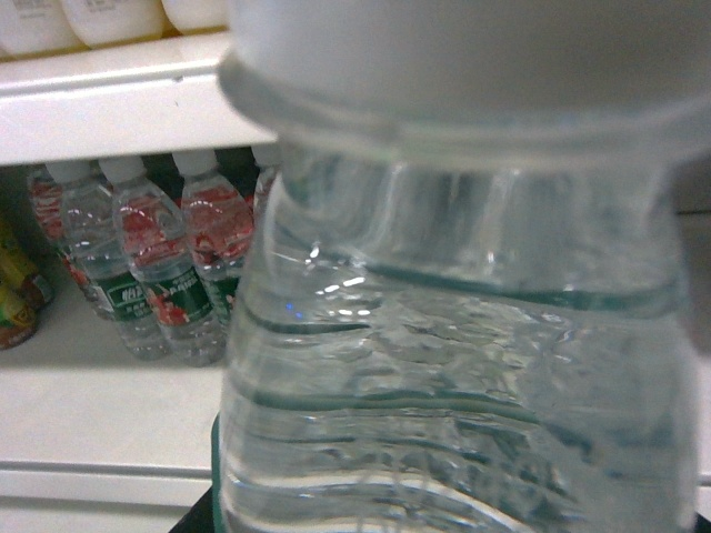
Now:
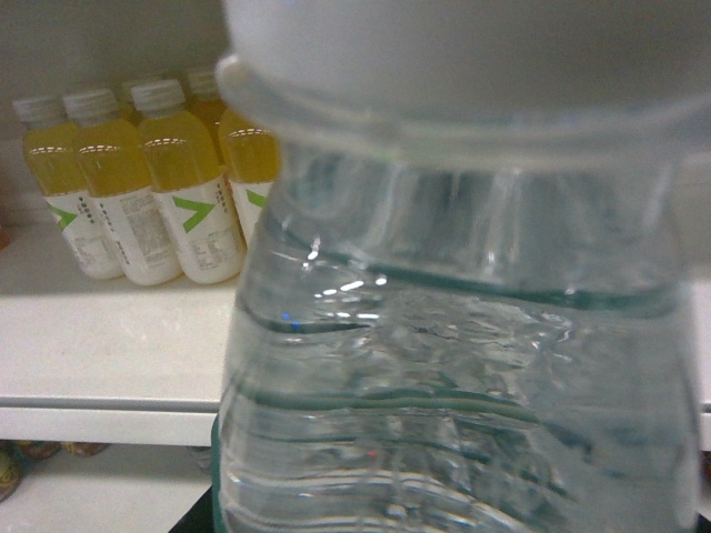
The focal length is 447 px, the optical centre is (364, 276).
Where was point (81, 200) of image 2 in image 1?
out of view
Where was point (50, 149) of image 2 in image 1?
out of view
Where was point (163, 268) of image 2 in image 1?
[51, 23]
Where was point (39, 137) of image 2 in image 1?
out of view
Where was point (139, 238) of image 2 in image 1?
out of view
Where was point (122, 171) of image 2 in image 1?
out of view
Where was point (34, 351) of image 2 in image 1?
out of view
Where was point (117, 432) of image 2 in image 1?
out of view
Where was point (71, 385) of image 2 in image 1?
out of view
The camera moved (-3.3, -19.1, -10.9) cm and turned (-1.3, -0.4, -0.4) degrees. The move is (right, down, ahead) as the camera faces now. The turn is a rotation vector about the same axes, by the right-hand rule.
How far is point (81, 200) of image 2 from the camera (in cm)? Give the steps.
Same point in image 1: out of view, so can't triangulate
Estimated depth ≈ 42.3 cm
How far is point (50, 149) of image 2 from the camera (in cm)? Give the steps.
Same point in image 1: out of view, so can't triangulate
Estimated depth ≈ 40.1 cm
